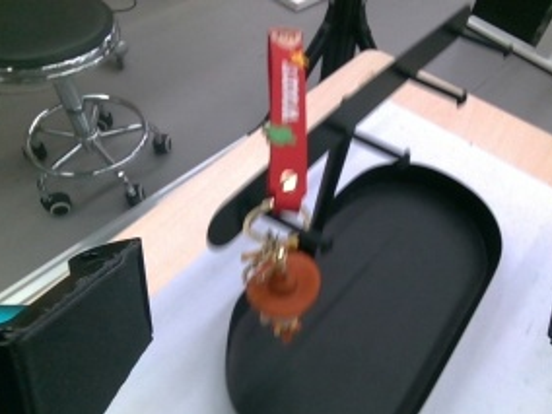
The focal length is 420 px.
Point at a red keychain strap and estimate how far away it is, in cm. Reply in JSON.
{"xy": [284, 53], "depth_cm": 20.8}
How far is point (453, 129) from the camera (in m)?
0.541
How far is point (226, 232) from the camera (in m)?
0.176
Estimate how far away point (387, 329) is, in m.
0.351
